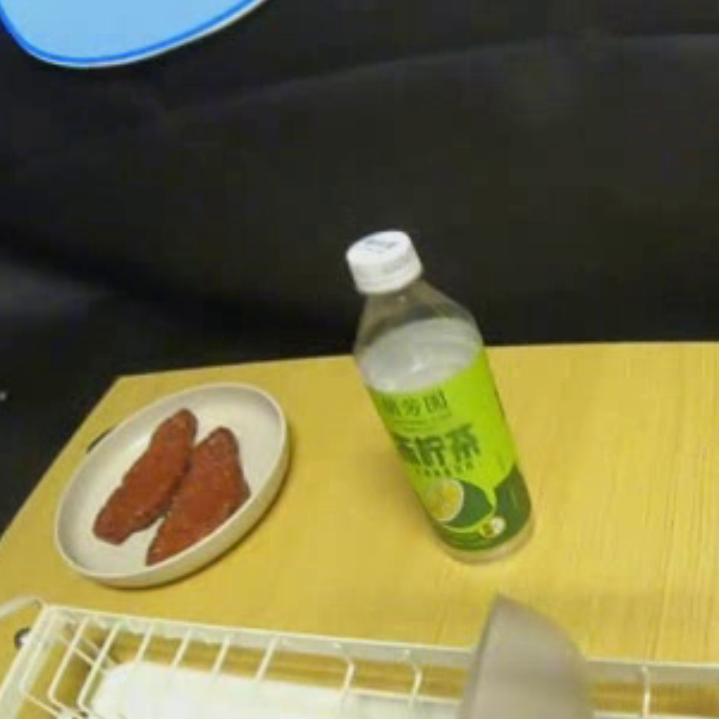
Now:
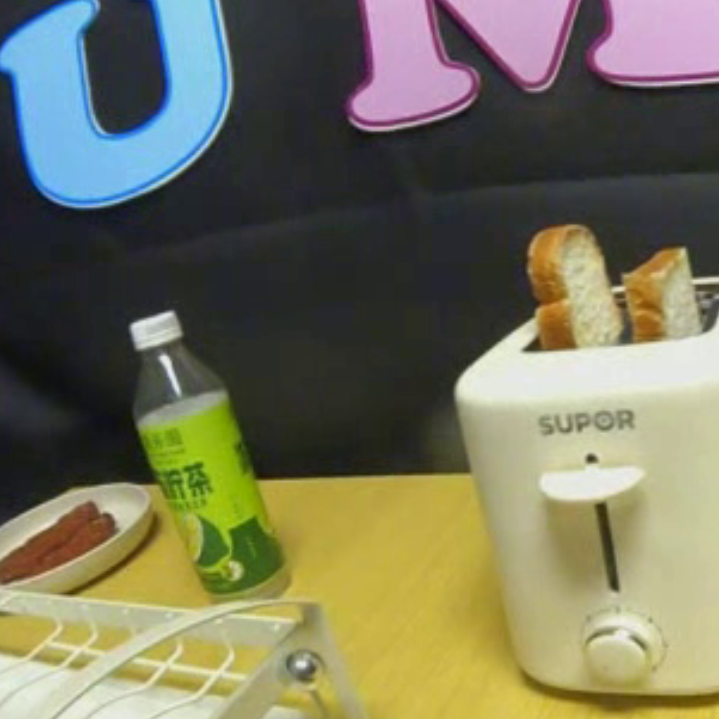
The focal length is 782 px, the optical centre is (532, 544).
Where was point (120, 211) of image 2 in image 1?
[156, 63]
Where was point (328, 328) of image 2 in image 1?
[465, 184]
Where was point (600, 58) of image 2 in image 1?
out of view
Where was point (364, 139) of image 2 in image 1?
out of view
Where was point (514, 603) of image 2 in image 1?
out of view
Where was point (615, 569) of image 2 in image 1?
out of view
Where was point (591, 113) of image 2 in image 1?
out of view
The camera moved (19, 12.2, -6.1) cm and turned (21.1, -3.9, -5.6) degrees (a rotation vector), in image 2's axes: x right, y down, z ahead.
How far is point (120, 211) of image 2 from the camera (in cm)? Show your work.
Match in image 1: (156, 63)
Lens distortion: too large to triangulate
Estimated depth: about 63.0 cm
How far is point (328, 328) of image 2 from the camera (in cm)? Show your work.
Match in image 1: (465, 184)
Lens distortion: too large to triangulate
Estimated depth: about 65.6 cm
